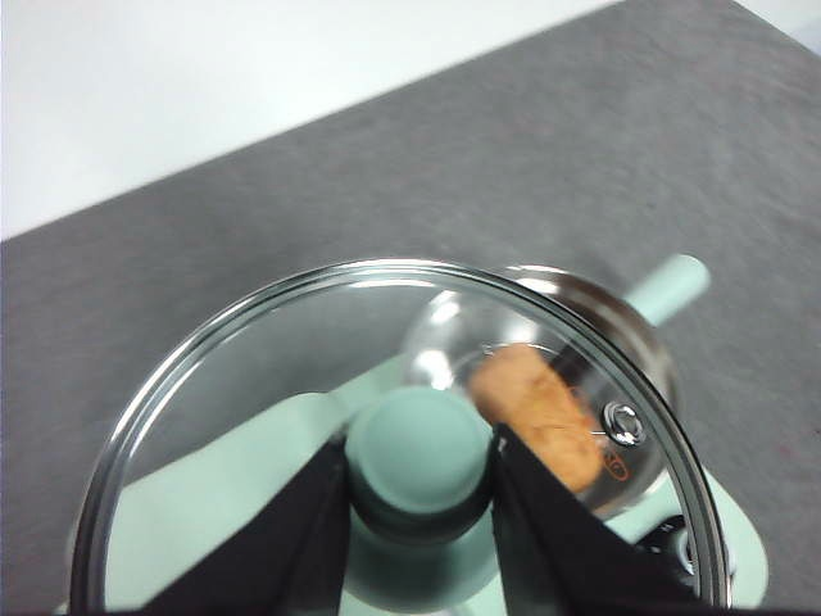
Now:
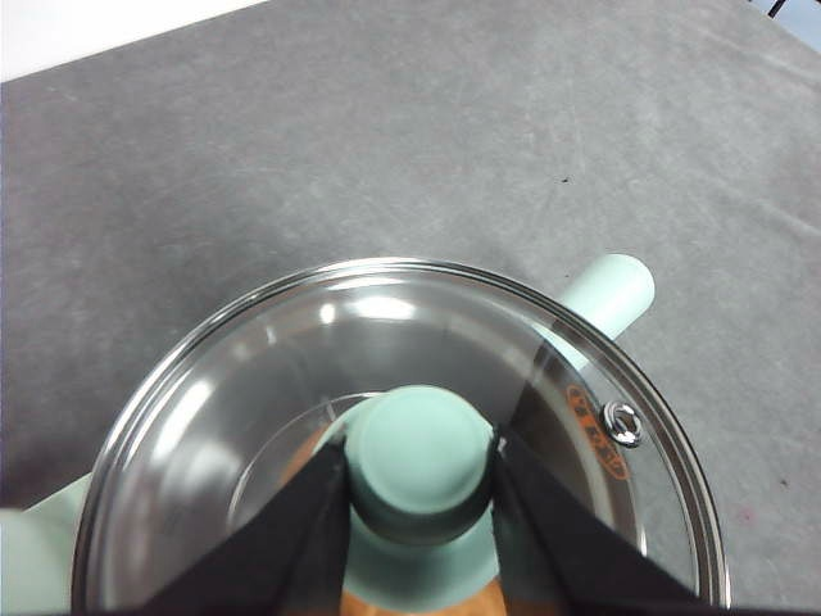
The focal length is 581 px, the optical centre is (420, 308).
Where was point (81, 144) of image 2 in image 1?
[307, 185]
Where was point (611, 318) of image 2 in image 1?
[672, 294]
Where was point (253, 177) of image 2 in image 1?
[419, 206]
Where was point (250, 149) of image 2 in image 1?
[416, 186]
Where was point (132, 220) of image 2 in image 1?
[343, 235]
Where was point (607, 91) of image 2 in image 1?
[687, 136]
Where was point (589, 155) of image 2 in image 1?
[670, 186]
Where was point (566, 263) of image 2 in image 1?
[649, 268]
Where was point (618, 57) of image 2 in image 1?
[698, 107]
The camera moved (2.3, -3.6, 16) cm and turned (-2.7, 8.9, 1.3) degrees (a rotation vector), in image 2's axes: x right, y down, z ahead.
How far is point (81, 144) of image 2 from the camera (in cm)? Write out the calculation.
Same point in image 1: (307, 185)
Lens distortion: small
Without the rotation = (307, 185) rotated by (2.7, -8.9, -1.3) degrees = (204, 154)
Disparity in x = 204 − 81 = 123 px
Pixels from centre = 204 − 420 = -216 px
Depth = (focal length × move right − pixels from centre × move ahead) ÷ disparity = (581 × 2.3 − (-216) × 16) ÷ 123 = (1336.3 − (-3456)) ÷ 123 = 4792.3 ÷ 123 = 39.0 cm
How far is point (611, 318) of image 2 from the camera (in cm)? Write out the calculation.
Same point in image 1: (672, 294)
Lens distortion: small
Without the rotation = (672, 294) rotated by (2.7, -8.9, -1.3) degrees = (571, 264)
Disparity in y = 264 − 318 = -54 px
Pixels from centre = 264 − 308 = -44 px
Depth = (focal length × move down − pixels from centre × move ahead) ÷ disparity = (581 × (-3.6) − (-44) × 16) ÷ (-54) = (-2091.6 − (-704)) ÷ (-54) = -1387.6 ÷ (-54) = 25.7 cm
